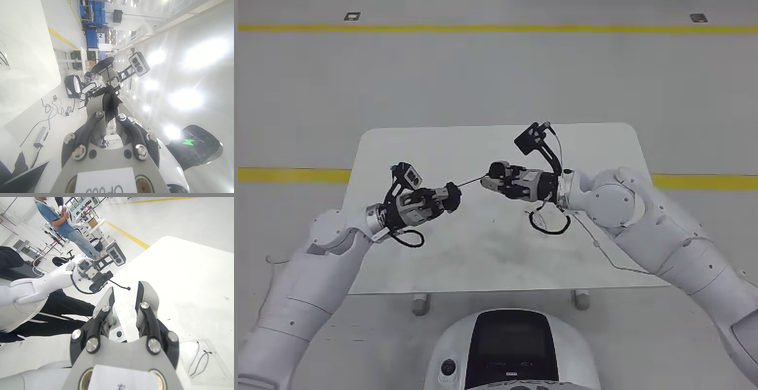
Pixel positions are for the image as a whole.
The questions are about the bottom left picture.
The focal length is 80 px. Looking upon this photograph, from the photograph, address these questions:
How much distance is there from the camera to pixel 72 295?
7.253 ft

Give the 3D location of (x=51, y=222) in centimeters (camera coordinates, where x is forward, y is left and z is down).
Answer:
(155.9, 138.7, -124.0)

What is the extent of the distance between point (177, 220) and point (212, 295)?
206.2 cm

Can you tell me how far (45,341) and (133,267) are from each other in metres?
2.443

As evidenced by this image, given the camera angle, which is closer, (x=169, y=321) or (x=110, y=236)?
(x=169, y=321)

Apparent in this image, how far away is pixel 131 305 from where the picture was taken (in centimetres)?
45.4

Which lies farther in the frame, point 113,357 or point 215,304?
point 215,304

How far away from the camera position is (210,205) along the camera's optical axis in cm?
142.6

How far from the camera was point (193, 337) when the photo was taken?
0.278 meters

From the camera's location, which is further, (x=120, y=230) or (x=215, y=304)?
(x=120, y=230)

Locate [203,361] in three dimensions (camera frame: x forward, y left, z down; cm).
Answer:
(24.2, -23.6, 22.1)

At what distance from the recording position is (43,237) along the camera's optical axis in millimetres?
4513

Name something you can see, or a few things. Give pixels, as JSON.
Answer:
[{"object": "clear flat tray", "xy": [201, 357]}, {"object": "tie", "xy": [129, 288]}]

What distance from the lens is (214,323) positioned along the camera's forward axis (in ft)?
0.884

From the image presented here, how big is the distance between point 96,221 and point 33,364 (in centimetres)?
355.5

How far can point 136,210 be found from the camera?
9.733ft

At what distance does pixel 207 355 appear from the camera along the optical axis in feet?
0.797

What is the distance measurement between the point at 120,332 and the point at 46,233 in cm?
645.5
